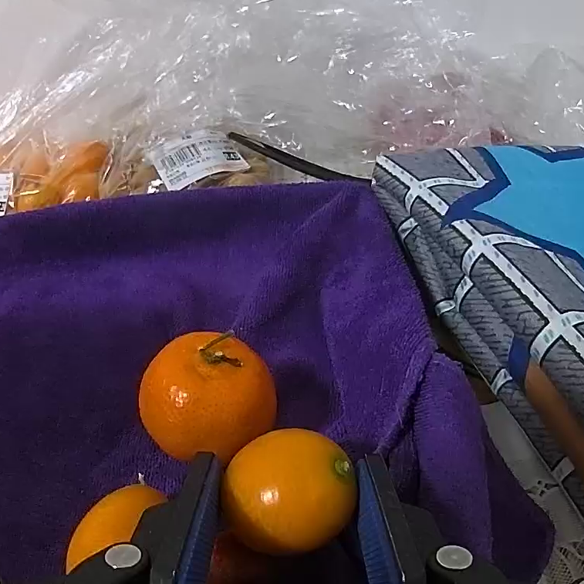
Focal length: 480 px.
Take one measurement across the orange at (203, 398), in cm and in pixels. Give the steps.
Real span: about 4.1 cm
Opposite edges: (153, 438), (258, 355)
Span in the image = sqrt((258 - 153)^2 + (438 - 355)^2) = 134 px
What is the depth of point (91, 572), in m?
0.069
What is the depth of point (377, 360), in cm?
15.2
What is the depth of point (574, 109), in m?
0.284
